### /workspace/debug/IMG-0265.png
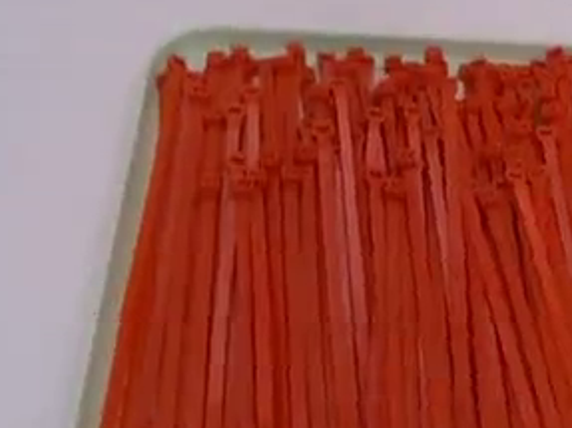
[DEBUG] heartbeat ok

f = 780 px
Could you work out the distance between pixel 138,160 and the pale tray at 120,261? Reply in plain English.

Roughly 5.6 centimetres.

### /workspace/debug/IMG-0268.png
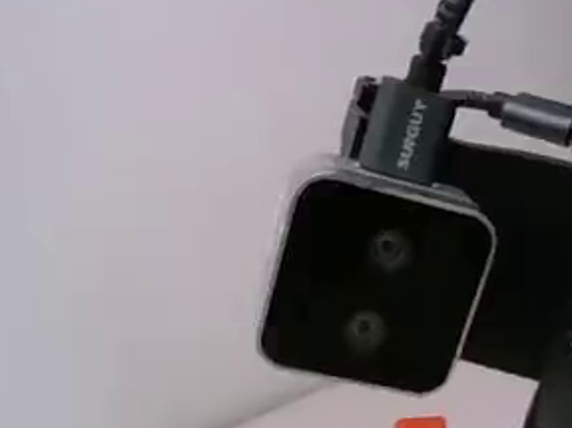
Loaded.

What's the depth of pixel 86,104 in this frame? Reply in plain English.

Depth: 88.8 centimetres.

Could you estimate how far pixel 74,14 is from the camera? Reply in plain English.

Depth: 85.9 centimetres.

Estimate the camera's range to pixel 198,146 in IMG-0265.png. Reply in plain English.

It's about 37.1 centimetres away.

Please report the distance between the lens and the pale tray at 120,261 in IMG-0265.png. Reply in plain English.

Roughly 33.4 centimetres.

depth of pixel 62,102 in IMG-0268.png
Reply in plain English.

88.9 centimetres.

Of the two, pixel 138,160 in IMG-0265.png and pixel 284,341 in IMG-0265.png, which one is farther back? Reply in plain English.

Pixel 138,160 in IMG-0265.png is deeper.

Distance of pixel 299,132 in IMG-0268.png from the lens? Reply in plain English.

Close to 89.7 centimetres.

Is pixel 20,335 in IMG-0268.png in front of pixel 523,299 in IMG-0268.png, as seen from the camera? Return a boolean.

False

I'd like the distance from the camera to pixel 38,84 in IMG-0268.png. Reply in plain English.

That's 88.2 centimetres.

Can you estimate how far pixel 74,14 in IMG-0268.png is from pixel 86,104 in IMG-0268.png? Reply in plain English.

Close to 9.1 centimetres.

